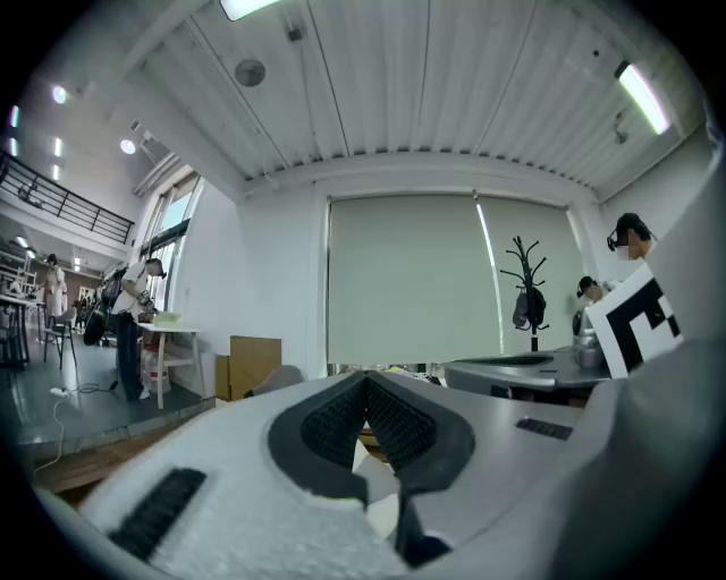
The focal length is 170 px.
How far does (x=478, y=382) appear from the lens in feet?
0.352

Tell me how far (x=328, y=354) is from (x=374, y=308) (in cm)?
63.2

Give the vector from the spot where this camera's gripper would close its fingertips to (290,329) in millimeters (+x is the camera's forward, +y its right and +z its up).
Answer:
(1352, -667, -332)

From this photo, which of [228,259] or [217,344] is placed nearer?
[217,344]

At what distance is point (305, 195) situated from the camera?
1.733 meters

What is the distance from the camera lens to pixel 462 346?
143.1 cm

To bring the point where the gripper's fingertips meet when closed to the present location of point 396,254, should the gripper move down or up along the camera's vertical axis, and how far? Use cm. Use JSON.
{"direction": "up", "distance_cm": 37.6}

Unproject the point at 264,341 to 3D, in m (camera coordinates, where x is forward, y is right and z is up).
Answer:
(1.449, -0.933, -0.520)

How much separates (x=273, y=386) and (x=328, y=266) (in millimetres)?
1227

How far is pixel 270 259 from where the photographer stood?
1626 mm

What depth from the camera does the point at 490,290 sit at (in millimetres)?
1479

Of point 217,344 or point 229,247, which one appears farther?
point 229,247

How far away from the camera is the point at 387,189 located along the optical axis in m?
1.712

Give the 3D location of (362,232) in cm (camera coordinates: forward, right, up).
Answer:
(174.7, -1.4, 56.7)

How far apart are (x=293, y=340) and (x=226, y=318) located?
0.895 metres

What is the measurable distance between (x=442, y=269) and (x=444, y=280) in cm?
11.3

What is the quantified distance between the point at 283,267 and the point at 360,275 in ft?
2.516

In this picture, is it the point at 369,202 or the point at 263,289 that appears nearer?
the point at 263,289

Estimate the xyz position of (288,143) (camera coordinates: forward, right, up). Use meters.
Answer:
(1.394, -0.783, 1.503)

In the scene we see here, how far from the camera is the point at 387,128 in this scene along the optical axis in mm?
1307

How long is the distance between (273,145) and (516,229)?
111.55 inches

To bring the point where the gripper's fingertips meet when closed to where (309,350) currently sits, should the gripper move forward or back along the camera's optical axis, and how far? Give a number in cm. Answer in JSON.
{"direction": "forward", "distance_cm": 128.1}

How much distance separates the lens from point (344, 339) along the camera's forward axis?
158.4cm

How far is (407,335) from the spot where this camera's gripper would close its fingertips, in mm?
1515

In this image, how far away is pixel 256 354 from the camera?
1421mm
